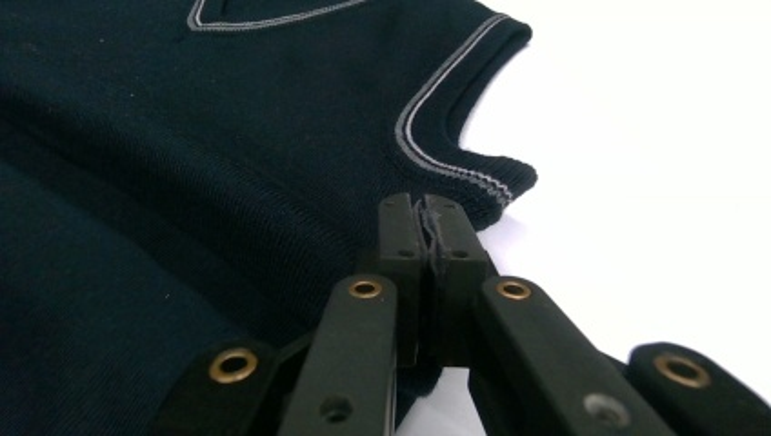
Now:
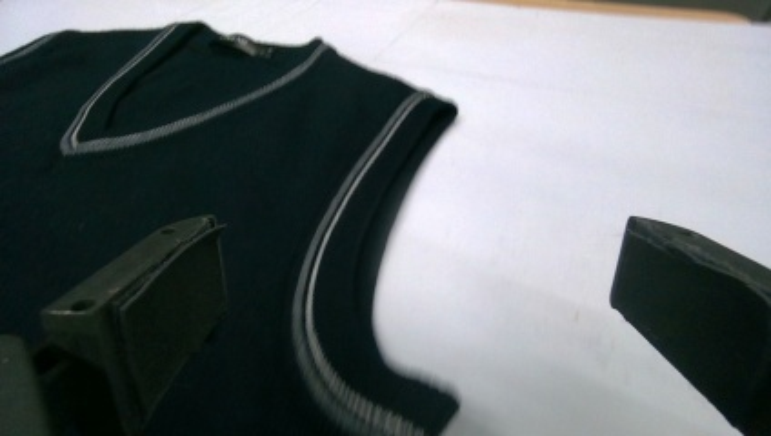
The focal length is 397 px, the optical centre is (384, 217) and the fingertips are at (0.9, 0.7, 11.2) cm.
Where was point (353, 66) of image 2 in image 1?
out of view
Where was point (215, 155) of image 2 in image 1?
[318, 45]
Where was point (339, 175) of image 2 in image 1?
[428, 69]
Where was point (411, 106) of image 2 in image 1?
[492, 24]
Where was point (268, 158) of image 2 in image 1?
[365, 52]
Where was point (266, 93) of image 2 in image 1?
[360, 2]
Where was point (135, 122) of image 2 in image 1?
[247, 13]
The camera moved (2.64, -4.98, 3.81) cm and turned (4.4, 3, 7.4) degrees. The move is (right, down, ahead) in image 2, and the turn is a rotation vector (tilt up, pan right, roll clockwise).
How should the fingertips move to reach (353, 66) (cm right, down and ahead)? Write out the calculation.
Match in image 1: out of view, so can't triangulate
Estimated depth: about 28.6 cm
Right of the camera = (x - centre x) * depth / focal length = (353 - 384) * 28.6 / 397 = -2.2 cm
Down from the camera = (y - centre y) * depth / focal length = (66 - 217) * 28.6 / 397 = -10.9 cm
From the fingertips = (right, down, depth) - fingertips = (-2.2, -10.9, 28.6) - (0.9, 0.7, 11.2) = (-3.1, -11.6, 17.4) cm
Between the fingers? no
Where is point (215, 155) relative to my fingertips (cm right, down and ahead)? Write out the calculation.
Match in image 1: (318, 45)
Lens distortion: small
Corrected for the turn = (318, 45) rotated by (-4.4, -3, -7.4) degrees = (279, 89)
Shift in y = 89 - 155 = -66 px
Pixels from centre = 89 - 217 = -128 px
Depth = (focal length * move down - pixels from centre * move ahead) / shift = (397 * (-4.98) - (-128) * 3.81) / (-66) = (-1977.06 - (-487.68)) / (-66) = -1489.38 / (-66) = 22.6 cm
Right of the camera = (x - centre x) * depth / focal length = (215 - 384) * 22.6 / 397 = -9.6 cm
Down from the camera = (y - centre y) * depth / focal length = (155 - 217) * 22.6 / 397 = -3.5 cm
From the fingertips = (right, down, depth) - fingertips = (-9.6, -3.5, 22.6) - (0.9, 0.7, 11.2) = (-10.5, -4.2, 11.4) cm
Between the fingers? no
